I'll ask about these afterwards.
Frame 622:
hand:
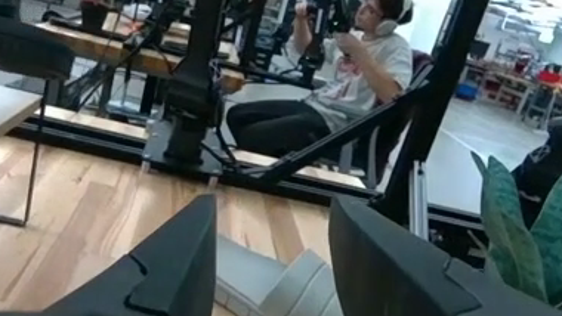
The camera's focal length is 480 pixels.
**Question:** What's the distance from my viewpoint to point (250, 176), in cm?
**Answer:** 78.2 centimeters

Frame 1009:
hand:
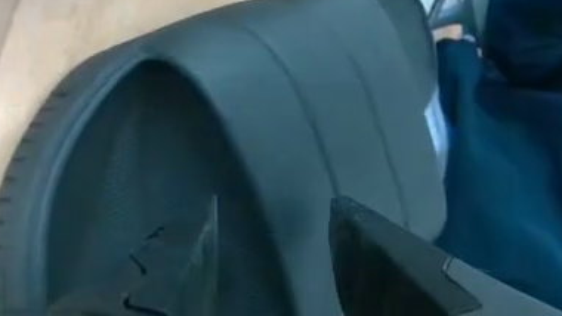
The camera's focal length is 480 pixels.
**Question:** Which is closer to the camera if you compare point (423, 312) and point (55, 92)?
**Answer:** Point (423, 312)

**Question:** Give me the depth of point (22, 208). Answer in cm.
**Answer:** 10.1 centimeters

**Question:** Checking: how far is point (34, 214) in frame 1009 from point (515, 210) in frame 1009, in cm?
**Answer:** 66.2 centimeters

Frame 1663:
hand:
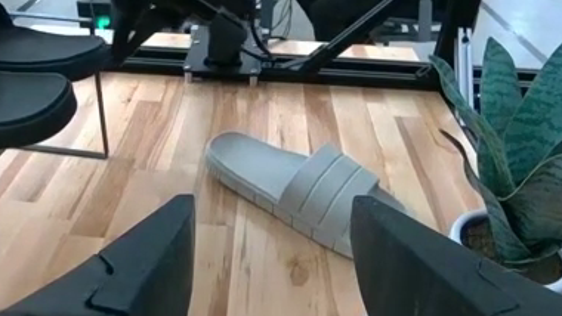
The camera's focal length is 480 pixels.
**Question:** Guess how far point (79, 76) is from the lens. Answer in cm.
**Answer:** 42.1 centimeters

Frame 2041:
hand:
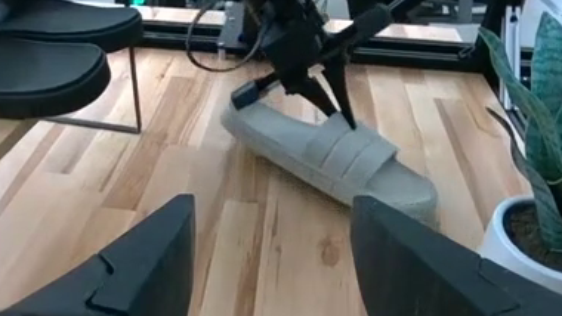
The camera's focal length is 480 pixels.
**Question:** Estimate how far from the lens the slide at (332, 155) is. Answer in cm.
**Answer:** 49.5 centimeters

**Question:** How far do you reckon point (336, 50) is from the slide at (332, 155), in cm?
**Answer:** 10.5 centimeters

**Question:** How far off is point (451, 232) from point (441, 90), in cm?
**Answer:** 30.1 centimeters

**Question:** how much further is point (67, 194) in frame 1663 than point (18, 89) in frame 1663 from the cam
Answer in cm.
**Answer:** 16.9 centimeters

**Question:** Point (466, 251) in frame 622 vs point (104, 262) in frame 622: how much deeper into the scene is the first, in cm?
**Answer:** 38.5 centimeters

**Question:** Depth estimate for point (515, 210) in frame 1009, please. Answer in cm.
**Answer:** 65.6 centimeters

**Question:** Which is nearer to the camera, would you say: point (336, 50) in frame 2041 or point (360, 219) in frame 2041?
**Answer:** Point (360, 219) in frame 2041

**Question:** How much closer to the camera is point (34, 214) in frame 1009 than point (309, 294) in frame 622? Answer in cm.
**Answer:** 35.0 centimeters

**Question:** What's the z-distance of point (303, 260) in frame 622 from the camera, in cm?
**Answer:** 48.3 centimeters

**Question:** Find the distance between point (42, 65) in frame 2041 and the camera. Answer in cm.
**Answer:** 36.1 centimeters

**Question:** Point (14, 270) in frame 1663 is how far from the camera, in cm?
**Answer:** 44.2 centimeters

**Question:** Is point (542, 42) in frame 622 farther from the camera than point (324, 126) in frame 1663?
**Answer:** Yes

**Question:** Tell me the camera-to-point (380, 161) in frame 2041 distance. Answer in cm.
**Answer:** 49.0 centimeters

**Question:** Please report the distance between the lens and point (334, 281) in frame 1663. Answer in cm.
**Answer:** 47.3 centimeters

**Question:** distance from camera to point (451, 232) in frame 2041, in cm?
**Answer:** 50.4 centimeters

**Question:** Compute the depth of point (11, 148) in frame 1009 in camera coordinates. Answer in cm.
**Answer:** 11.4 centimeters

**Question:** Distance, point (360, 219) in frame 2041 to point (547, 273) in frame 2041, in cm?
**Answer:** 33.1 centimeters

